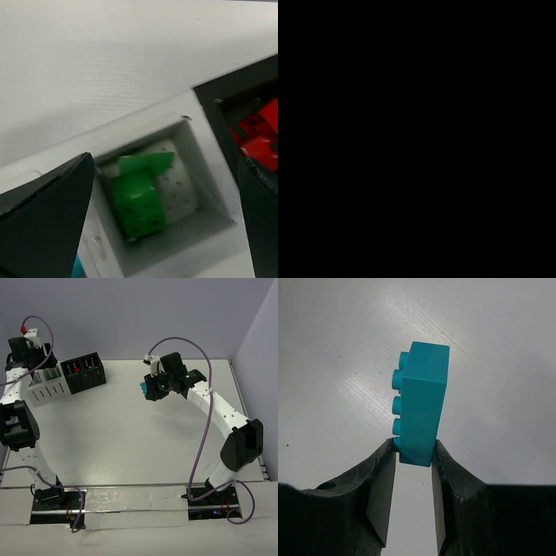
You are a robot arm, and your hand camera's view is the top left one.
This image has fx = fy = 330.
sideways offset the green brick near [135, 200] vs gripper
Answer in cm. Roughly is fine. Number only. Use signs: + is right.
-3
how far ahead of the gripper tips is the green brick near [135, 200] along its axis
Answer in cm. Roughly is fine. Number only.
3
